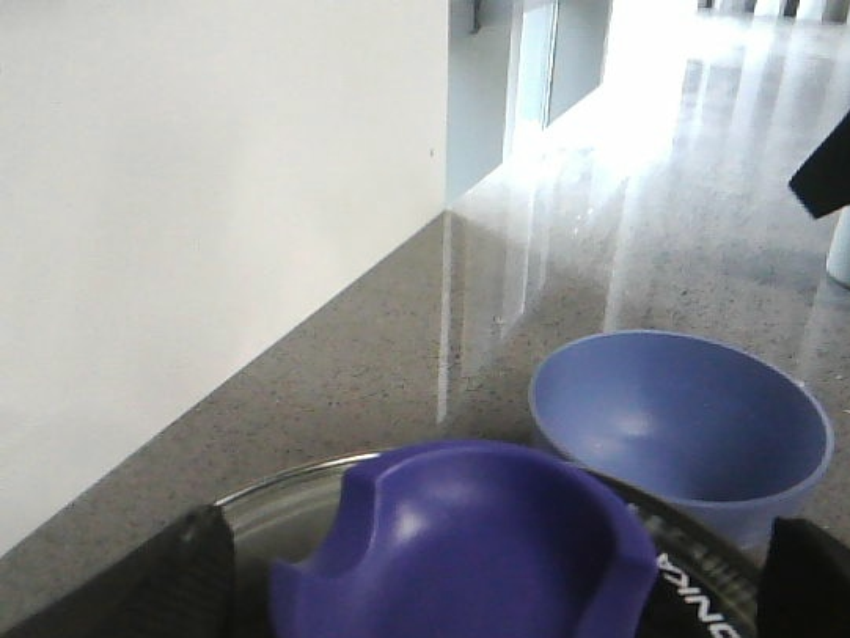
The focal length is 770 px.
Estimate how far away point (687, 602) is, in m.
0.163
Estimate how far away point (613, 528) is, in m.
0.133
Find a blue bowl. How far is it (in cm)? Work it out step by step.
Pixel: (462, 612)
Opposite edges: (271, 597), (646, 597)
Apparent size = 646 - 271 = 375 px
Actual size ≈ 5.8 cm
Depth = focal length · actual size / apparent size = 770 · 5.8 / 375 = 11.9 cm
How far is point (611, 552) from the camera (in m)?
0.131
